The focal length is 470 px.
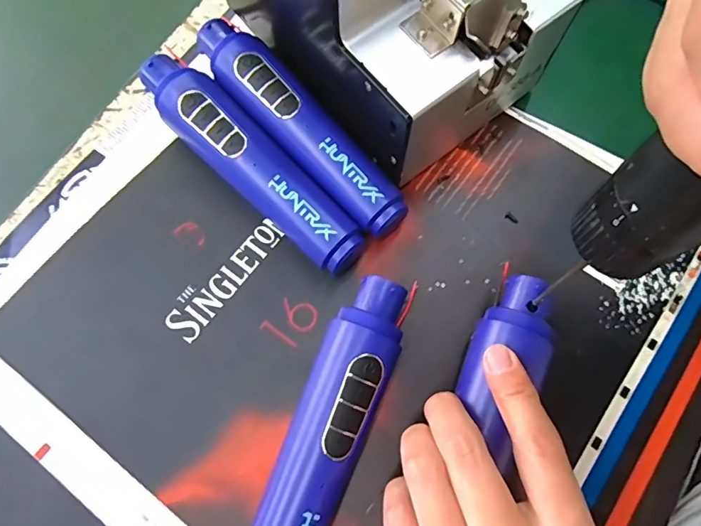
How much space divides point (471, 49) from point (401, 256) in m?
0.119

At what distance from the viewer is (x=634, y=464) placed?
24.3 cm

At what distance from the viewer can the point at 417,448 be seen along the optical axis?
0.197m

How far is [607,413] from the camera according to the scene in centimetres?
25.3

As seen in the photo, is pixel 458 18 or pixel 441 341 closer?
pixel 458 18

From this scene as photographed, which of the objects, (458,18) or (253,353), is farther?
(253,353)

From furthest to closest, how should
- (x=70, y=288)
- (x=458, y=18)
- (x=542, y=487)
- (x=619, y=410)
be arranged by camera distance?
(x=70, y=288) → (x=619, y=410) → (x=458, y=18) → (x=542, y=487)

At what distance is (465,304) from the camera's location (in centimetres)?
27.6

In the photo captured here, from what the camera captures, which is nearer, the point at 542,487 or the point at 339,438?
the point at 542,487

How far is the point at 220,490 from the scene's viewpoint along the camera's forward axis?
0.822 feet

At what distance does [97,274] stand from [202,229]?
0.214 feet

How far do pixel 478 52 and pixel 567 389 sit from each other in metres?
0.186

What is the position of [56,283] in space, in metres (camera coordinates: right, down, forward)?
(-0.172, 0.012, 0.285)

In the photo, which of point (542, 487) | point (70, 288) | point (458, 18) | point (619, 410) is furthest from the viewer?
point (70, 288)

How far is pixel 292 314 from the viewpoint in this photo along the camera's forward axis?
0.278 metres

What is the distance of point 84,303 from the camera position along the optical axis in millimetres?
282

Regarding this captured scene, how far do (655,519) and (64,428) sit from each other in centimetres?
31.5

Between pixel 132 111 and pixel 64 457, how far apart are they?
21.6 centimetres

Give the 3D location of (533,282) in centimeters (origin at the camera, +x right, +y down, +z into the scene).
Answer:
(9.5, 1.0, 24.0)

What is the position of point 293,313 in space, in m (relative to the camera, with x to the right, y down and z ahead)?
(-0.033, 0.030, 0.278)

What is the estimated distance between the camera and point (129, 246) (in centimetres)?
29.3

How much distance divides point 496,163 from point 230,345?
20.0 cm

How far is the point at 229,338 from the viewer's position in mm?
276
